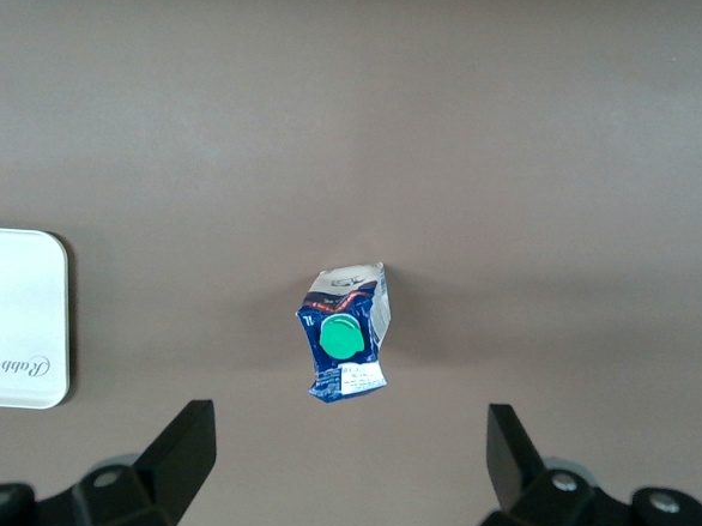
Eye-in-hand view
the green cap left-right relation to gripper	left
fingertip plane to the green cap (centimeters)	18.5
